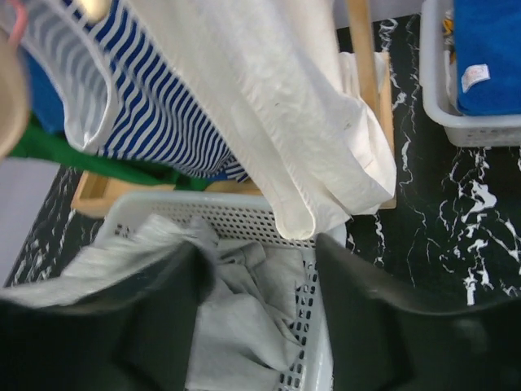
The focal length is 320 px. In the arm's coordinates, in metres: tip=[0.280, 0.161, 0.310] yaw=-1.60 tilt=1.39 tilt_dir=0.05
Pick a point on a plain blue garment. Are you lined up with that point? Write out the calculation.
Plain blue garment: pixel (487, 26)
Spot straight below the gripper: (355, 322)
Error right in the image ≈ 0.208 m
Error up in the image ≈ 0.291 m
Image right, in the arm's axes = (cos(yaw), sin(yaw)) = (cos(-1.60), sin(-1.60)) = (-0.029, -1.000)
Image up, in the arm's axes = (-sin(yaw), cos(yaw)) = (1.000, -0.029)
Move = error right × image right + error up × image up = 0.208 × (-0.029, -1.000) + 0.291 × (1.000, -0.029) = (0.285, -0.216) m
New position = tip + move = (0.280, 0.161) + (0.285, -0.216) = (0.565, -0.055) m
Distance to move = √(0.285² + (-0.216)²) = 0.358 m
Lined up (within 0.02 m)? 0.358 ≥ 0.02, so no
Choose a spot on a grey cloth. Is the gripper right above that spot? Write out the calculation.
Grey cloth: pixel (245, 344)
Spot straight below the gripper: (355, 322)
Error right in the image ≈ -0.130 m
Error up in the image ≈ -0.023 m
Image right, in the arm's axes = (cos(yaw), sin(yaw)) = (cos(-1.60), sin(-1.60)) = (-0.029, -1.000)
Image up, in the arm's axes = (-sin(yaw), cos(yaw)) = (1.000, -0.029)
Move = error right × image right + error up × image up = -0.130 × (-0.029, -1.000) + (-0.023) × (1.000, -0.029) = (-0.019, 0.131) m
New position = tip + move = (0.280, 0.161) + (-0.019, 0.131) = (0.261, 0.292) m
Distance to move = √((-0.019)² + 0.131²) = 0.132 m
Lined up (within 0.02 m)? 0.132 ≥ 0.02, so no
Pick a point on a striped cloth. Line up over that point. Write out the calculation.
Striped cloth: pixel (129, 109)
Spot straight below the gripper: (355, 322)
Error right in the image ≈ -0.108 m
Error up in the image ≈ 0.122 m
Image right, in the arm's axes = (cos(yaw), sin(yaw)) = (cos(-1.60), sin(-1.60)) = (-0.029, -1.000)
Image up, in the arm's axes = (-sin(yaw), cos(yaw)) = (1.000, -0.029)
Move = error right × image right + error up × image up = -0.108 × (-0.029, -1.000) + 0.122 × (1.000, -0.029) = (0.125, 0.104) m
New position = tip + move = (0.280, 0.161) + (0.125, 0.104) = (0.405, 0.265) m
Distance to move = √(0.125² + 0.104²) = 0.163 m
Lined up already (within 0.02 m)? 0.163 ≥ 0.02, so no
